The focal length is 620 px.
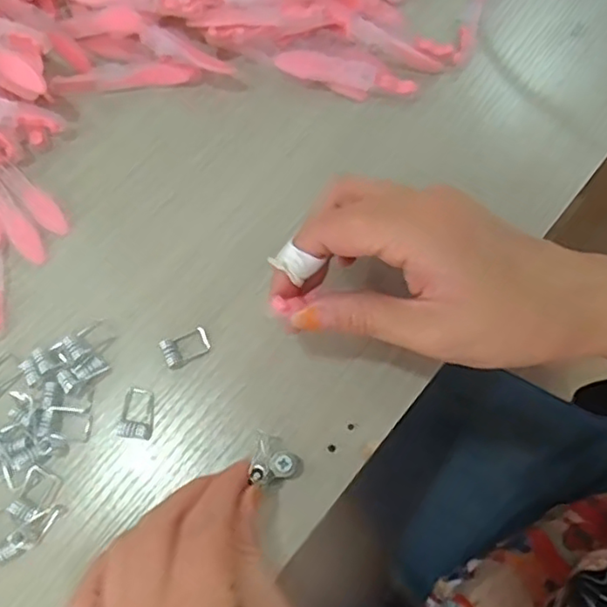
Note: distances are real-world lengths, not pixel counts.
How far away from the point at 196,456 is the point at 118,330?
2.96 inches

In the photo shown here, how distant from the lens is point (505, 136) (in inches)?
13.69

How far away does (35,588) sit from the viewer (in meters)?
0.268

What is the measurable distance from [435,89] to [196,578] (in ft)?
0.914

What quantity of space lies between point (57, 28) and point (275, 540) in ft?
1.018

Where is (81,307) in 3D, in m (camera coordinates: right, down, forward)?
(-0.115, 0.002, 0.312)

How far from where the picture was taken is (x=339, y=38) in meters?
0.351

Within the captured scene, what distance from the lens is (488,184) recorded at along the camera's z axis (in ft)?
1.136

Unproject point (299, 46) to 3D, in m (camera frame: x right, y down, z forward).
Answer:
(-0.002, -0.149, 0.350)

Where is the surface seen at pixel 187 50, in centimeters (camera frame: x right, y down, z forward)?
(-6.5, -14.3, 33.8)

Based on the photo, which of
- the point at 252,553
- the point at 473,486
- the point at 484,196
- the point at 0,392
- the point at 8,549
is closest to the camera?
the point at 252,553

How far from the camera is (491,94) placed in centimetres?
35.2

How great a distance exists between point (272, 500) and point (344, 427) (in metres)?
0.046

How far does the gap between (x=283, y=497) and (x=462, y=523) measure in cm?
23.8

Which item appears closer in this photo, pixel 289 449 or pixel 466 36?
pixel 289 449

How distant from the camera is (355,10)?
0.345 m

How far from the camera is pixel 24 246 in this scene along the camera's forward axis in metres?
0.320

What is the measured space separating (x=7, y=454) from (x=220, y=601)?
13.5 centimetres

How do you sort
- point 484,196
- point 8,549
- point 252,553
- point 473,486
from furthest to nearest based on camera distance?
point 473,486
point 484,196
point 8,549
point 252,553

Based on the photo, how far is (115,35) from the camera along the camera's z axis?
341 millimetres

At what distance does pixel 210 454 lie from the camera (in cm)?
28.8

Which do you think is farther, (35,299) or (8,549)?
(35,299)

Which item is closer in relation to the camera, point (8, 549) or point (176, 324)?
point (8, 549)
